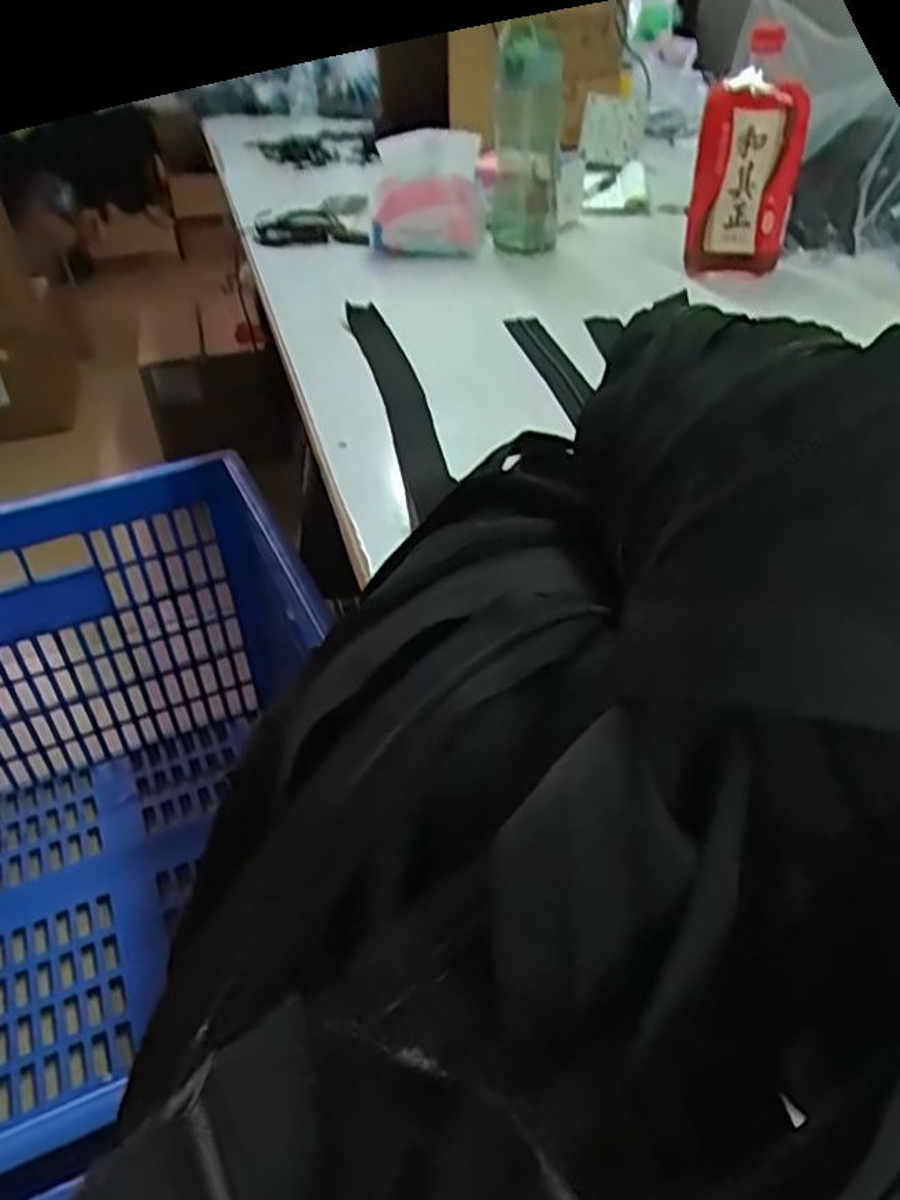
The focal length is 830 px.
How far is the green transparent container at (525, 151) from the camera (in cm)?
89.5
